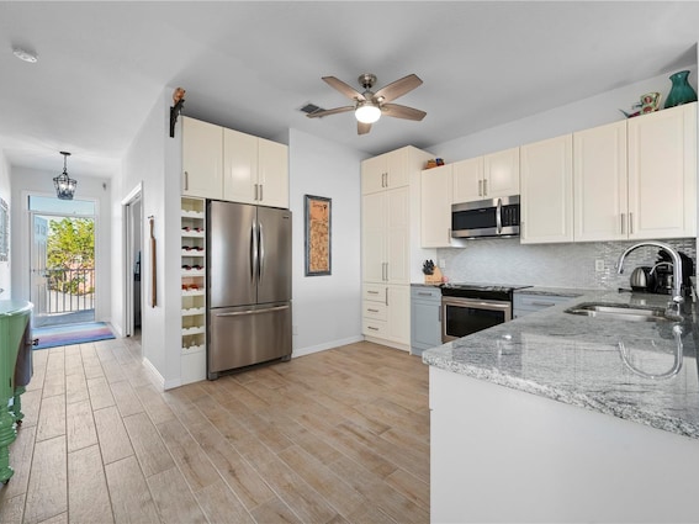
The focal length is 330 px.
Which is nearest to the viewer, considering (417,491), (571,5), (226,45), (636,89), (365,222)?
(417,491)

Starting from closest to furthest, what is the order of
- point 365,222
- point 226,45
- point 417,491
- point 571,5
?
point 417,491 < point 571,5 < point 226,45 < point 365,222

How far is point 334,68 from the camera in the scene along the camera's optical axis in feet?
8.89

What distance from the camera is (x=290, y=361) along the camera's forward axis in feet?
12.4

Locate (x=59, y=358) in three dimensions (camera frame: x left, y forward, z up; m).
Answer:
(3.46, 4.06, -1.15)

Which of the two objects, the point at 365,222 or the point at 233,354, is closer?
the point at 233,354

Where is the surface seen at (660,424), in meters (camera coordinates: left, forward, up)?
(-0.56, 0.58, -0.29)

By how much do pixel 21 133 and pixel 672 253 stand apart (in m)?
6.25

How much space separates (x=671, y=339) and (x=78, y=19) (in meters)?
3.54

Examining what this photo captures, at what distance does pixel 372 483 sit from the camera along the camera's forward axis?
5.70 ft

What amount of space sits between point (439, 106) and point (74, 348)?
17.8 feet

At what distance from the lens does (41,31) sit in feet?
7.66

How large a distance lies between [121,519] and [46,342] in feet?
14.9

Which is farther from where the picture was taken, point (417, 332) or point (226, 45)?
point (417, 332)

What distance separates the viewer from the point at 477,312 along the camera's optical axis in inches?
135

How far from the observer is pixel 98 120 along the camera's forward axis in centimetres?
373

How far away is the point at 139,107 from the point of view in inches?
136

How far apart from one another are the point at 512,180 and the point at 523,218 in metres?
0.43

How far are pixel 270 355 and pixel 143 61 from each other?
9.41ft

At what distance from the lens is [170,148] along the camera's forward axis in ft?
10.1

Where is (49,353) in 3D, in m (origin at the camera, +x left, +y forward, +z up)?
(3.75, 4.26, -1.14)

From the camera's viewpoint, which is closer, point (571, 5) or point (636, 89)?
point (571, 5)

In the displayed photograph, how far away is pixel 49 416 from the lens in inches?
101
